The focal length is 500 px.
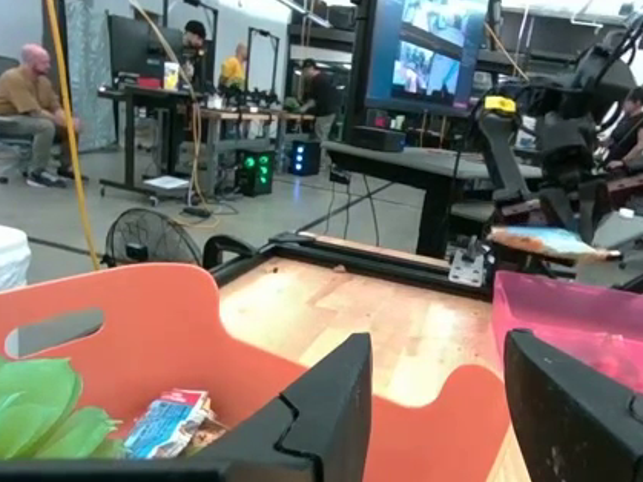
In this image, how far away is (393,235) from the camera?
3.197 m

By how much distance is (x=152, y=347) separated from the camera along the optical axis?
1.247ft

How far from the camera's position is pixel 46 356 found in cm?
33.6

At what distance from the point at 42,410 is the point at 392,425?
0.708ft

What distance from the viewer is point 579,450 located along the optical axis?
67 millimetres

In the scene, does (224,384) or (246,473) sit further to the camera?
(224,384)

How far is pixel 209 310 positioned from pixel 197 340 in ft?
0.080

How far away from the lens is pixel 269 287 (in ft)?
2.287

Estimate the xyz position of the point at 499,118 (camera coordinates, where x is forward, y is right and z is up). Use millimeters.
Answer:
(805, 298, 204)

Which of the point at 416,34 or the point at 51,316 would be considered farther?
the point at 416,34

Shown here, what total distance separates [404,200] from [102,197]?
240.6 cm

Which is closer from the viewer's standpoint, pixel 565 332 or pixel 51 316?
pixel 51 316

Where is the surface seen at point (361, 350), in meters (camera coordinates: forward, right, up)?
(0.093, 0.008, -0.021)

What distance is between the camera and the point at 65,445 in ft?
0.488

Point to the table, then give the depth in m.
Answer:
(385, 320), 0.633 m

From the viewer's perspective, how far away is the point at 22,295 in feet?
1.035

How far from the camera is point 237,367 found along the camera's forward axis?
1.251 feet

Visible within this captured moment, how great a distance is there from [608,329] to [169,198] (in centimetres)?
400.9
